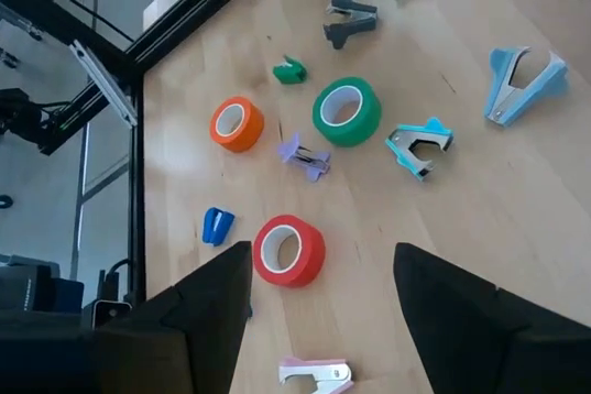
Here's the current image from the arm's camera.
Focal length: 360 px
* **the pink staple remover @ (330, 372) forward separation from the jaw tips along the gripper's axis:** 11 cm
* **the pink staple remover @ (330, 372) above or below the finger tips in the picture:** below
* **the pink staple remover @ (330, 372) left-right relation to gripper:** right
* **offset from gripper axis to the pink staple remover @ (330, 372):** right: 2 cm; down: 16 cm
